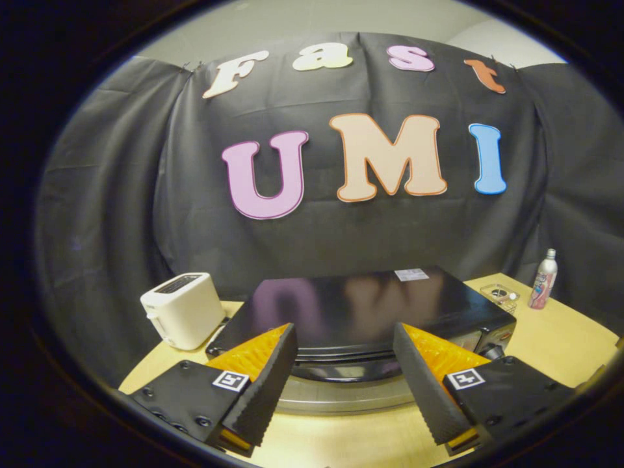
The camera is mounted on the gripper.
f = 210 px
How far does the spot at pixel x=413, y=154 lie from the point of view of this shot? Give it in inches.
21.6 inches.
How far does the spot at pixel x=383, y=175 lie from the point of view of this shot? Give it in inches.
22.5 inches.
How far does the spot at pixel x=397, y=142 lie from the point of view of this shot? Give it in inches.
21.6 inches.
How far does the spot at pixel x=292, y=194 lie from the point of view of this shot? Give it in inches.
24.4 inches.
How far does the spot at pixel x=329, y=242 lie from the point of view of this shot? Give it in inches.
24.8 inches.
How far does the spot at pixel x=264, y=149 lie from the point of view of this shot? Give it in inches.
24.0 inches.
